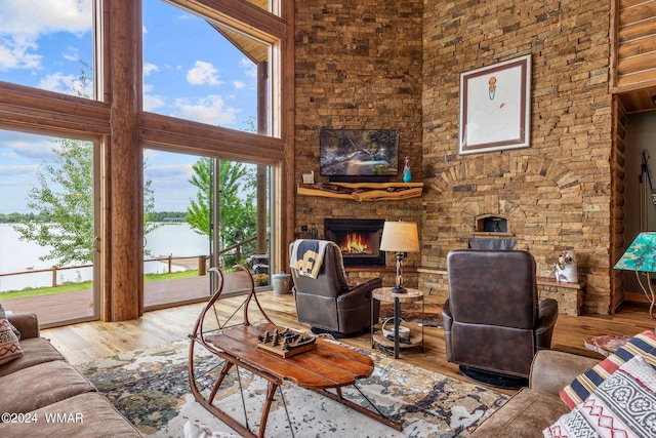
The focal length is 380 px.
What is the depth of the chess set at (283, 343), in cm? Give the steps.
Edge pixels: (259, 335), (311, 350)
Real size ≈ 33.8 cm
Apparent size = √((311 - 259)² + (350 - 335)²) = 54 px
Depth = focal length · real size / apparent size = 380 · 33.8 / 54 = 237.9 cm
